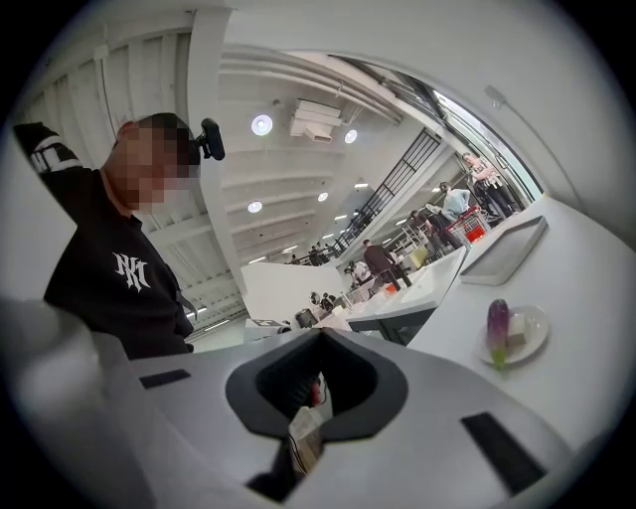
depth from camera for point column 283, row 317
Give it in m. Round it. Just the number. 3.69
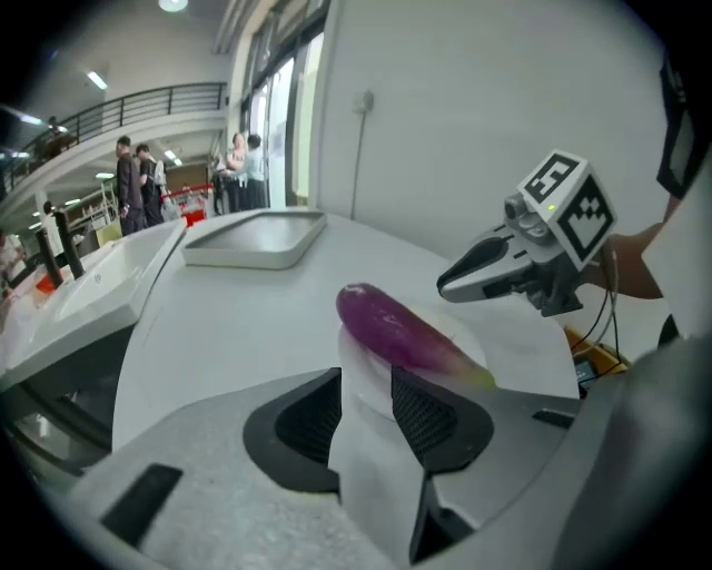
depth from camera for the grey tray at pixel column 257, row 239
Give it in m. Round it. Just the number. 0.36
